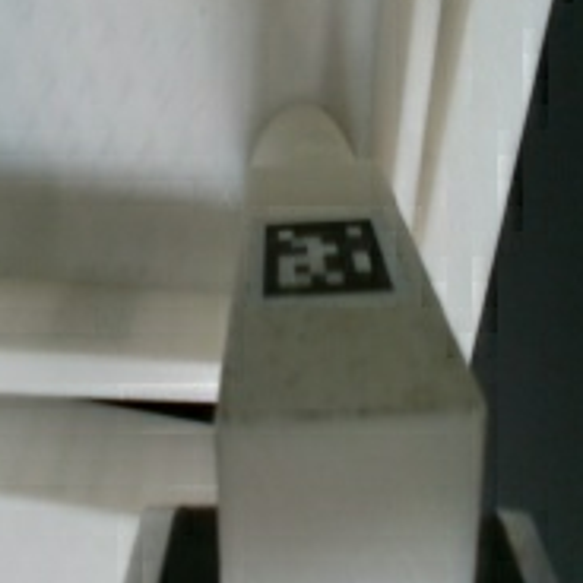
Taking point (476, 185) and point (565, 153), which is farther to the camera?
point (565, 153)

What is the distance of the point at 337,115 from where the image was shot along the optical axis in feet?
0.48

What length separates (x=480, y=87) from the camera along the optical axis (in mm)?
122

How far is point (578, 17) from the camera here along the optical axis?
151mm

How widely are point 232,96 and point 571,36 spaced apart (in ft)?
0.34

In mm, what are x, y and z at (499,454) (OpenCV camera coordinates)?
(77, 34, 185)

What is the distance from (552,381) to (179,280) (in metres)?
0.13

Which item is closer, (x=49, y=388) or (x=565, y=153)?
(x=49, y=388)

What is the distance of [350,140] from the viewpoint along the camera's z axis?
0.15 meters

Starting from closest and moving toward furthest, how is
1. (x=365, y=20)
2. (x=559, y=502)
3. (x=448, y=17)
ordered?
1. (x=448, y=17)
2. (x=365, y=20)
3. (x=559, y=502)

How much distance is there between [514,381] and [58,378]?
148 mm

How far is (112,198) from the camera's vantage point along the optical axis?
144mm

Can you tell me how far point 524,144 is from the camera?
0.520 feet

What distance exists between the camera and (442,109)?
122 millimetres

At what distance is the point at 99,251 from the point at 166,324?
0.03 m

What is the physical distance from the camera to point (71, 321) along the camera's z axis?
0.14 meters

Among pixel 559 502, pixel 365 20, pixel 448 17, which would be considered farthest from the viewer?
pixel 559 502

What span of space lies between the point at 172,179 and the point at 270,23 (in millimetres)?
38

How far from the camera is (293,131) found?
0.457 feet

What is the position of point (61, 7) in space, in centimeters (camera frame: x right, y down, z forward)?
(-6.0, -4.2, 13.2)

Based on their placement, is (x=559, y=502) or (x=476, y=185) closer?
(x=476, y=185)

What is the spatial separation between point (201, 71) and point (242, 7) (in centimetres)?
1.5

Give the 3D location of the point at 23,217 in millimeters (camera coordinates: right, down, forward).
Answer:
(-75, -12, 142)
